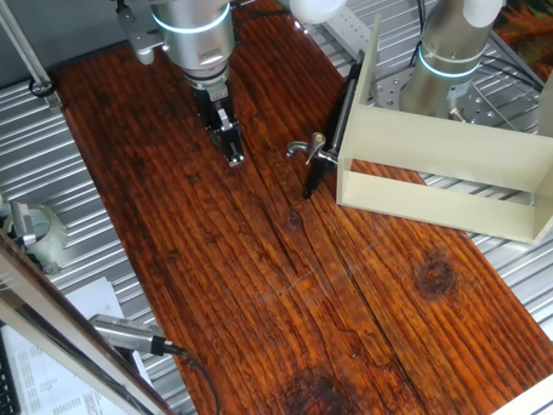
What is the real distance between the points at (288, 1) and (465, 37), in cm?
47.5
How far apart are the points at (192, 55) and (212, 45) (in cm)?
3.1
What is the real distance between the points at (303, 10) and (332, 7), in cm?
4.4
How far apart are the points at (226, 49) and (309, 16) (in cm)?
15.4
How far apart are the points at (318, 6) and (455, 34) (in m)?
0.45
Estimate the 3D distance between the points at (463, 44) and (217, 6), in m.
0.52
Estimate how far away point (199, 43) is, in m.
0.73
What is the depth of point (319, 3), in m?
0.66
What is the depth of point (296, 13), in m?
0.67
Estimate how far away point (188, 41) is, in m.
0.72
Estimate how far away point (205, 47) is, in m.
0.74
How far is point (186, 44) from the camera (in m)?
0.73
